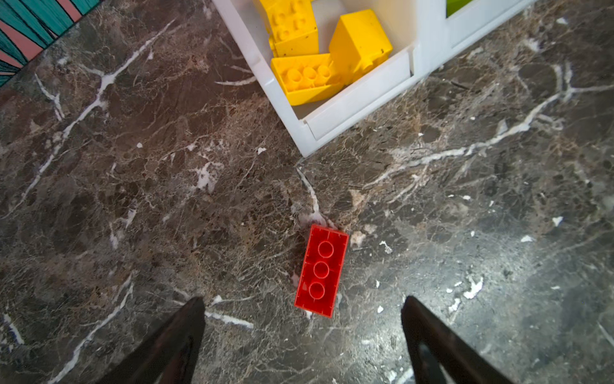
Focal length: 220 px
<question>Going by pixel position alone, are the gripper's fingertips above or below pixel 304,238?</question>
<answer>below</answer>
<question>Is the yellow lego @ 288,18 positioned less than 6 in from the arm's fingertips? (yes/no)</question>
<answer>no</answer>
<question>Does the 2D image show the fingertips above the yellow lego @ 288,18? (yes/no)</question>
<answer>no</answer>
